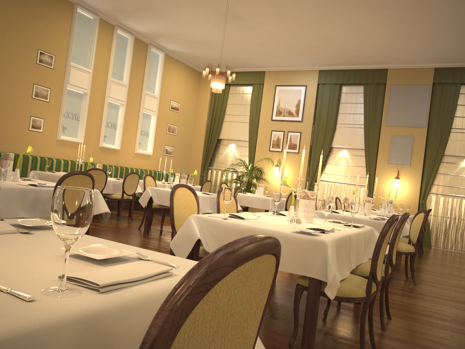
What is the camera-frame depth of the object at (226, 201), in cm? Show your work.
Edges: (226, 186), (227, 218)
Real size across the line of sight ≈ 23.8 cm
Size in the image = √((227 - 226)² + (218 - 186)²) = 32 px
Focal length ≈ 400 px
Distance = focal length × real size / size in the image = 400 × 23.8 / 32 = 297.5 cm
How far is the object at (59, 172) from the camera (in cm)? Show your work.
Edges: (50, 172), (66, 173)
Real size across the line of sight ≈ 29.9 cm
Size in the image = √((66 - 50)² + (173 - 172)²) = 16 px
Distance = focal length × real size / size in the image = 400 × 29.9 / 16 = 747.5 cm
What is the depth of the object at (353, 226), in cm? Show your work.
Edges: (343, 225), (364, 226)
Real size across the line of sight ≈ 19.1 cm
Size in the image = √((364 - 343)² + (226 - 225)²) = 21 px
Distance = focal length × real size / size in the image = 400 × 19.1 / 21 = 363.8 cm
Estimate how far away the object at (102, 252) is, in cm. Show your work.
Edges: (71, 251), (130, 251)
Real size across the line of sight ≈ 18.1 cm
Size in the image = 130 - 71 = 59 px
Distance = focal length × real size / size in the image = 400 × 18.1 / 59 = 122.7 cm
